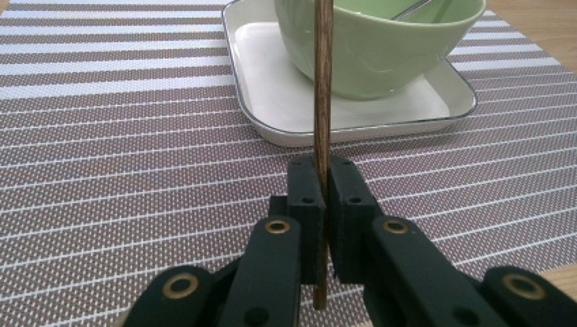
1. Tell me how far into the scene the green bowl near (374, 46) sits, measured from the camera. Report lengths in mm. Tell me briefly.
Roughly 144 millimeters from the viewpoint.
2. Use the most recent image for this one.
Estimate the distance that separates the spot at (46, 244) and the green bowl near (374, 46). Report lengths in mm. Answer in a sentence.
The distance is about 171 millimeters.
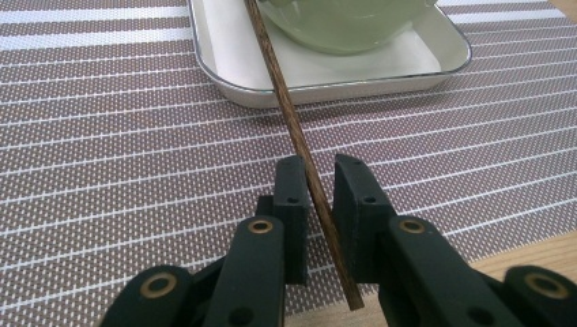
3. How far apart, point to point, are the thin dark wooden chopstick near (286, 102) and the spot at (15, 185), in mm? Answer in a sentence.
The distance is about 110 millimeters.
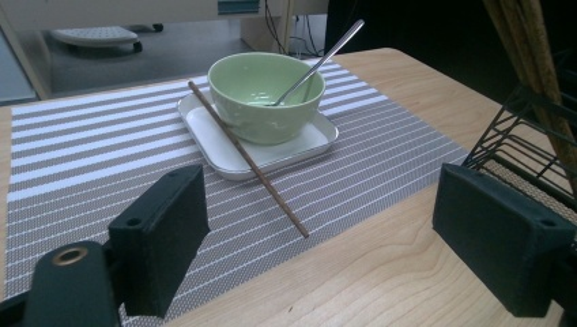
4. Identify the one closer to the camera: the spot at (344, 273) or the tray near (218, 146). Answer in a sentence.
The spot at (344, 273) is in front.
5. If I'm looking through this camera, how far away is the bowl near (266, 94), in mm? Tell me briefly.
359 millimeters from the camera.
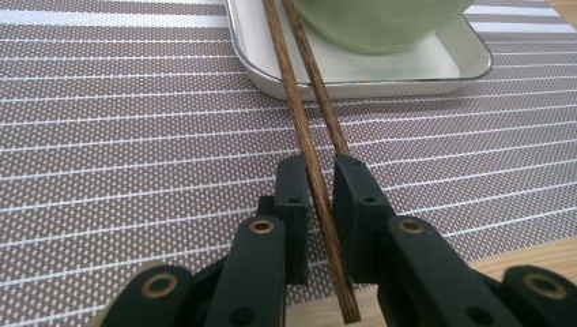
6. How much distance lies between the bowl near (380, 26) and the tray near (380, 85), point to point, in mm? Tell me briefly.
Roughly 29 millimeters in a straight line.
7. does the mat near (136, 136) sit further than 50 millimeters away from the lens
yes
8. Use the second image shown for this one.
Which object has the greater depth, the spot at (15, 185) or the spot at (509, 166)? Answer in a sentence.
The spot at (509, 166) is further.
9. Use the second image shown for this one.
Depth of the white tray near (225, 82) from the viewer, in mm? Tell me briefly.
Around 129 millimeters.
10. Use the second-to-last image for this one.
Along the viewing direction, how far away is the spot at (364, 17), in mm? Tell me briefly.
1300 millimeters from the camera.
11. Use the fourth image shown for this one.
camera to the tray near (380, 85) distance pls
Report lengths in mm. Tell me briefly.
About 149 millimeters.
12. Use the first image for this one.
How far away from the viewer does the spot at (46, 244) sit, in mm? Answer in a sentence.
The camera is 122 millimeters from the spot at (46, 244).
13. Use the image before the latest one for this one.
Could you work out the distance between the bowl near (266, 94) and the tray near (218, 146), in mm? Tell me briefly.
Close to 92 millimeters.
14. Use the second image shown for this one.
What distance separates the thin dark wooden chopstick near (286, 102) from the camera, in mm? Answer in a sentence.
The depth is 111 millimeters.
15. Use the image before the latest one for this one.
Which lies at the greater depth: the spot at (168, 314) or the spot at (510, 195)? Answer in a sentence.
The spot at (168, 314) is farther.
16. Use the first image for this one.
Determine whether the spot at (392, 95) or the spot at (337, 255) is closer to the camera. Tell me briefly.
The spot at (337, 255), I think.
